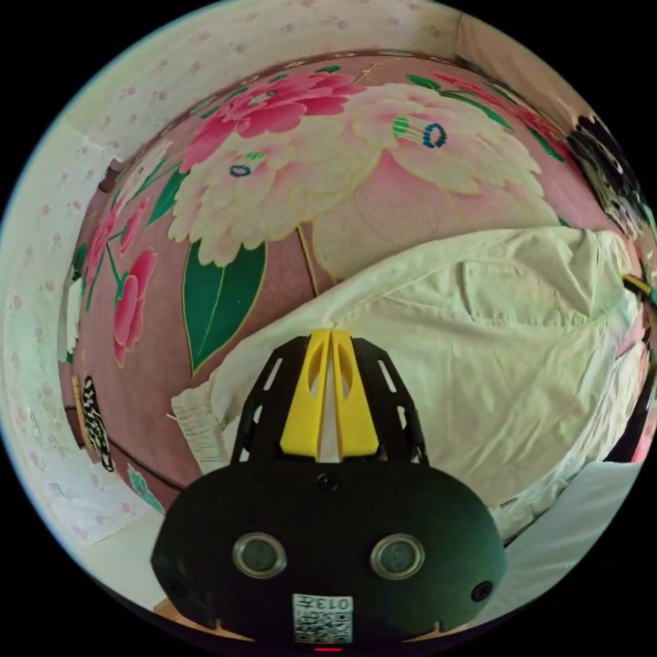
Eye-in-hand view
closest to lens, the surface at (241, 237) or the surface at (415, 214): the surface at (415, 214)
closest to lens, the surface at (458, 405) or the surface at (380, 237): the surface at (458, 405)
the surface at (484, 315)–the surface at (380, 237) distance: 13 cm
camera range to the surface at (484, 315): 16 cm
